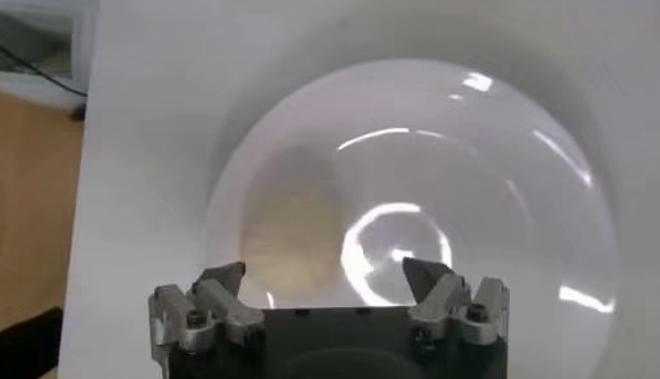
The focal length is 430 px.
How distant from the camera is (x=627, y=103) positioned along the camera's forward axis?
34.9 centimetres

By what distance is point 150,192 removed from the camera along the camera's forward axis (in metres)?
0.350

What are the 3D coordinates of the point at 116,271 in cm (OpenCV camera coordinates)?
(-17.8, 6.8, 35.3)

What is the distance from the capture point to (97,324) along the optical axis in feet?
1.164

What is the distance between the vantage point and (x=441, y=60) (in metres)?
0.346

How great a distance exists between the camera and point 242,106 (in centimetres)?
34.7

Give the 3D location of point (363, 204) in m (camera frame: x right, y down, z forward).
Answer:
(0.027, 0.012, 0.347)

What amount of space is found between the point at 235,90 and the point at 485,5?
0.212 meters

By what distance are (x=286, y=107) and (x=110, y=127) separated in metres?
0.152

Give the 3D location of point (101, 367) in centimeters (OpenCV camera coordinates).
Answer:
(-19.3, 15.0, 35.7)

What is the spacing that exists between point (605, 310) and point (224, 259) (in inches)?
11.76

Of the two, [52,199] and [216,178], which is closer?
[216,178]

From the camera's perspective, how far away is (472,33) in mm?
345

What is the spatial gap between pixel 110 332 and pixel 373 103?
286 mm

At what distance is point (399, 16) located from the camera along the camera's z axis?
0.344m

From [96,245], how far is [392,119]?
26.4 cm

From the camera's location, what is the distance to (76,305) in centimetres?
35.4

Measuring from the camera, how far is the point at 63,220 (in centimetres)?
111.1

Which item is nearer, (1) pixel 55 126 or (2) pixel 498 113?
(2) pixel 498 113

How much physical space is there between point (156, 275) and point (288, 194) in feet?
0.428

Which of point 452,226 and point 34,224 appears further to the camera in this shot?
point 34,224
